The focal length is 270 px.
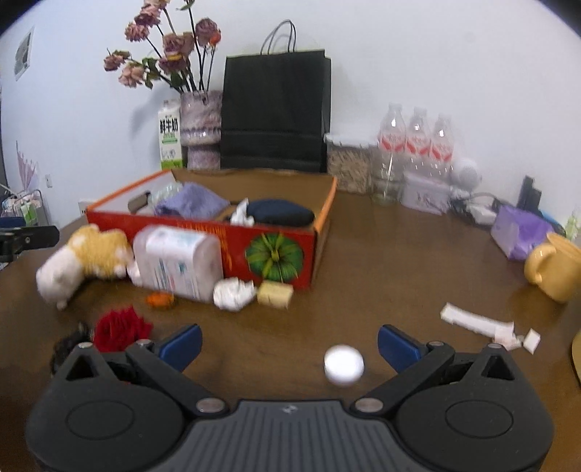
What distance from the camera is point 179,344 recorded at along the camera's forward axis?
106 mm

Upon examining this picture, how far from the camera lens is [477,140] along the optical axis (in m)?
0.518

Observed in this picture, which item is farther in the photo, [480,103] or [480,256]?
[480,103]

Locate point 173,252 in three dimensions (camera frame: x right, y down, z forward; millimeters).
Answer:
(-108, -9, 232)

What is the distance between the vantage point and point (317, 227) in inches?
9.81

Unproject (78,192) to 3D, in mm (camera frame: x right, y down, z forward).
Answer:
(-1112, -362, 1053)

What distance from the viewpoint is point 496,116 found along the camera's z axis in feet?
1.518

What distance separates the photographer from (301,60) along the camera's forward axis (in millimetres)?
468

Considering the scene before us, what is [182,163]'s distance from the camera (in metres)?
0.707

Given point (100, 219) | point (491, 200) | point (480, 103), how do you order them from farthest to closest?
point (491, 200), point (480, 103), point (100, 219)

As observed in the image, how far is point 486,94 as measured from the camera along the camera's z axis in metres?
0.444

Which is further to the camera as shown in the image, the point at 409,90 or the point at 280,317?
the point at 409,90

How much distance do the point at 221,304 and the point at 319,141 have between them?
449mm

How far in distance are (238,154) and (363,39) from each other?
0.446 metres

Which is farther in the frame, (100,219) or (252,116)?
(252,116)

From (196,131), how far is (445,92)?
2.106 feet

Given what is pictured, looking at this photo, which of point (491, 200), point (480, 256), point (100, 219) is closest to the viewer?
point (100, 219)

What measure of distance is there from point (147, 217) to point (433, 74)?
0.684 meters

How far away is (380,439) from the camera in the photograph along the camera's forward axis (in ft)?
0.144

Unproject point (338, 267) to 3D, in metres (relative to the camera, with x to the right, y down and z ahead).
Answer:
(0.059, 0.006, 0.328)

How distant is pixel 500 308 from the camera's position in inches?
10.20

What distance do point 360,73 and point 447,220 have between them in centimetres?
41.4

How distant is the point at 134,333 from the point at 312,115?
1.758 feet
